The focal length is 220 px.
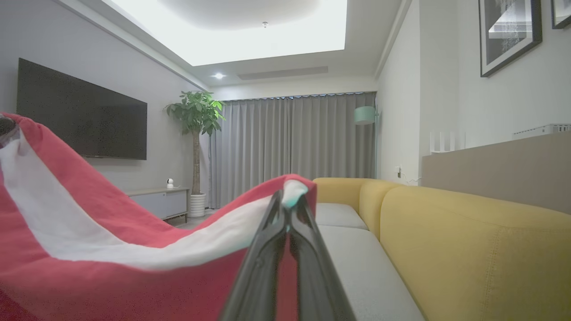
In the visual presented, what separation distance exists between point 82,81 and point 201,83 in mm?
2190

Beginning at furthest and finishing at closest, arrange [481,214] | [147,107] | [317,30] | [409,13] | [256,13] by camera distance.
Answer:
[147,107], [317,30], [256,13], [409,13], [481,214]

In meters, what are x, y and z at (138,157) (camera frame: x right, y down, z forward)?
(-1.739, -0.253, 2.571)

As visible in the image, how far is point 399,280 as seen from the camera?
0.829 m

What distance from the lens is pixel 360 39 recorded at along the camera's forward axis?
264.2 cm

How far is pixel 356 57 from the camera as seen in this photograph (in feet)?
10.042

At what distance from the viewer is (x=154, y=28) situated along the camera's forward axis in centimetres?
252.3

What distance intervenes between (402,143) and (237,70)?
2816 millimetres

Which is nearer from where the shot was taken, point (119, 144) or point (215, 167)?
point (119, 144)

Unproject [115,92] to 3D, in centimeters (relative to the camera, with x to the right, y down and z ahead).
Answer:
(-182.4, -92.9, 230.3)

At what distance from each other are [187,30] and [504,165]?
316.6 cm

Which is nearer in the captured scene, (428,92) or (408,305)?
(408,305)

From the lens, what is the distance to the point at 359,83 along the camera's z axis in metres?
3.557

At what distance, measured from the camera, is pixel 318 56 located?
122.64 inches

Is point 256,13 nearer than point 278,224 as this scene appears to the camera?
No

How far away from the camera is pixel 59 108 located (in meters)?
1.790

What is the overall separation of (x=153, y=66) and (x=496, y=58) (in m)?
3.537

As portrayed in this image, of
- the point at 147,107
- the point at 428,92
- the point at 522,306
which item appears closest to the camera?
the point at 522,306

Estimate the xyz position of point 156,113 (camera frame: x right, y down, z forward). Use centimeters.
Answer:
(-174.7, -87.4, 294.0)

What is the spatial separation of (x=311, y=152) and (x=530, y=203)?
124.39 inches

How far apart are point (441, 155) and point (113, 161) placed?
2.985 m

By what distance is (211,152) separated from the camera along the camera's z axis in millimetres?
4153

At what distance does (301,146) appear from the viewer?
3.805m
